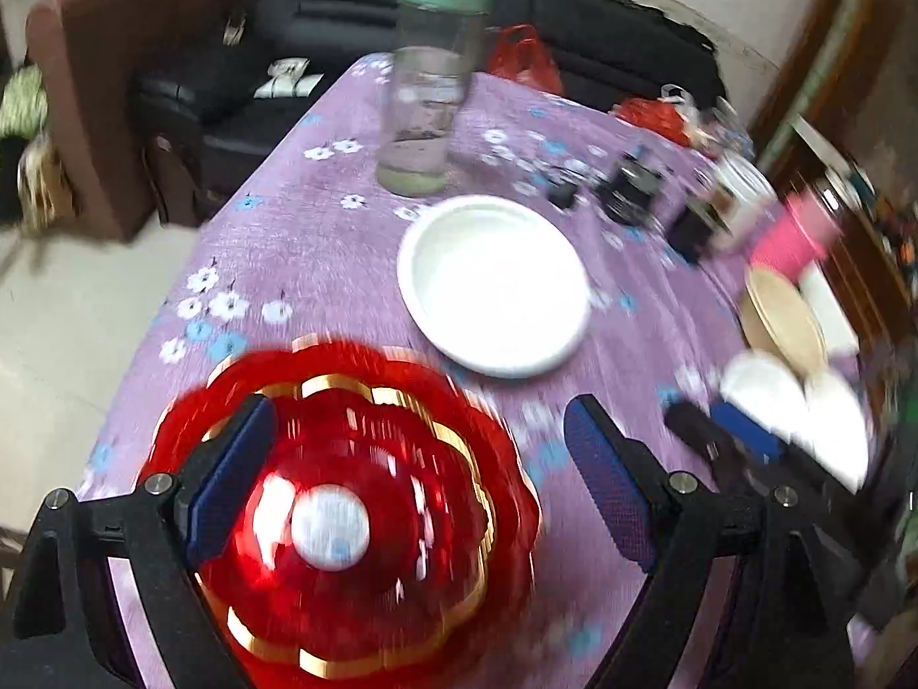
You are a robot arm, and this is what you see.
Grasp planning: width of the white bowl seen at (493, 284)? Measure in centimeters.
13.8cm.

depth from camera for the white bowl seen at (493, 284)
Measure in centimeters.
31.2cm.

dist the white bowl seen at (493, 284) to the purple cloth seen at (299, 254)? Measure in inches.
6.0in.

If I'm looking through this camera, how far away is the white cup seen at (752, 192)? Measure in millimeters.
355mm.

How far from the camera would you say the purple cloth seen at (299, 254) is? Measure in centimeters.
30.5cm.

